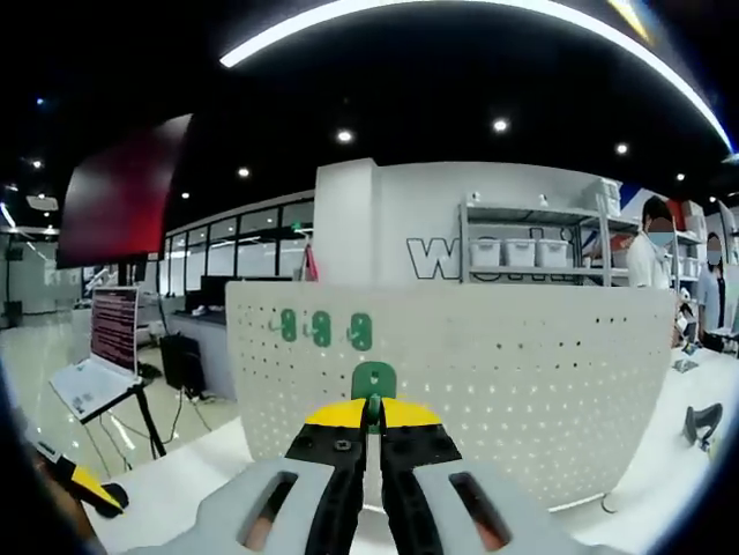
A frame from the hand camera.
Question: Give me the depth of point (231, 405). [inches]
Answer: 71.0

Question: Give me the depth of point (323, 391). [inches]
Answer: 11.7

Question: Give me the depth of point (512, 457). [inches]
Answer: 8.6

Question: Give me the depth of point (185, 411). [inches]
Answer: 58.4

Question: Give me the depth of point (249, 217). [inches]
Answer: 156.0

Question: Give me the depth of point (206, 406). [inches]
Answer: 65.1

